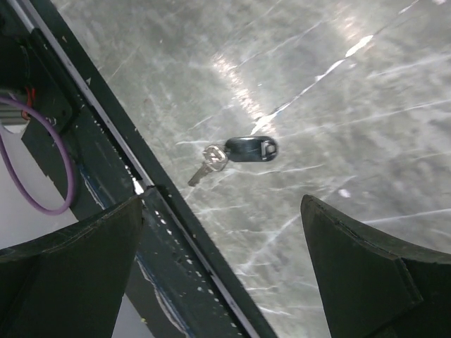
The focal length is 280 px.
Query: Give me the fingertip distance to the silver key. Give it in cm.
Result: 11.6 centimetres
